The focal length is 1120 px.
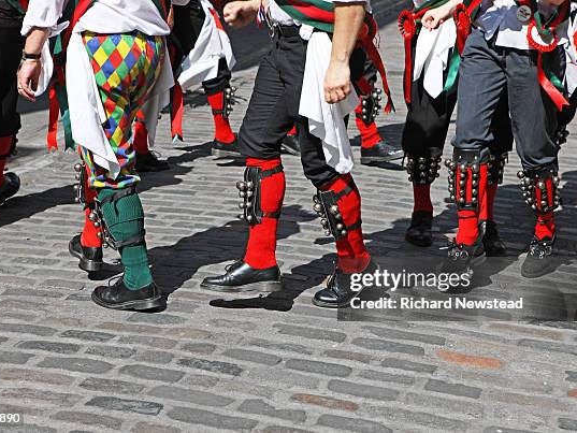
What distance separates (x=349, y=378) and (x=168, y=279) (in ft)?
4.91

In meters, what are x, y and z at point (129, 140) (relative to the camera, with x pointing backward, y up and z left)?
(-4.93, 0.34, 0.70)

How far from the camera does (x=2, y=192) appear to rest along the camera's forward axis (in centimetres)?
689

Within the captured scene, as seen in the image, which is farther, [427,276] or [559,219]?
[559,219]

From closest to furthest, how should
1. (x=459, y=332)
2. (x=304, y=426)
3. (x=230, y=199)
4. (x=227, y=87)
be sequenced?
1. (x=304, y=426)
2. (x=459, y=332)
3. (x=230, y=199)
4. (x=227, y=87)

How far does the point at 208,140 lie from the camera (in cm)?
907

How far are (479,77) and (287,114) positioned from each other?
1.02 meters

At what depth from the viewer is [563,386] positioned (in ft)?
14.3

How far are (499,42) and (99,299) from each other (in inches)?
87.2

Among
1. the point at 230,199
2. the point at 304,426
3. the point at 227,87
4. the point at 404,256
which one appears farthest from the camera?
the point at 227,87

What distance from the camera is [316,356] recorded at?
15.1 feet

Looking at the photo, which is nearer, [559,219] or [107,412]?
[107,412]

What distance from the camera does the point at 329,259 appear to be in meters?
5.96

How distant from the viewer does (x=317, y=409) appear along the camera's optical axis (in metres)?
4.05

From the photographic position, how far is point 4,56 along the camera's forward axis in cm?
624

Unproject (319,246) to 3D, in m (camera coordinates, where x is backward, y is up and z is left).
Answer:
(-6.19, -0.17, -0.17)

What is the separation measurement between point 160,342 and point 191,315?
372mm

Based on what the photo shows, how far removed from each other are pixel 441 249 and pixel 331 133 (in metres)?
1.65

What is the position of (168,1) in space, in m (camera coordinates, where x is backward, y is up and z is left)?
(-5.25, 1.00, 0.56)

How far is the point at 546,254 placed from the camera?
5.78m

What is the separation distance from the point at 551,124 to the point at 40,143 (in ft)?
15.3

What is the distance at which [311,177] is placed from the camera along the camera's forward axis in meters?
5.02
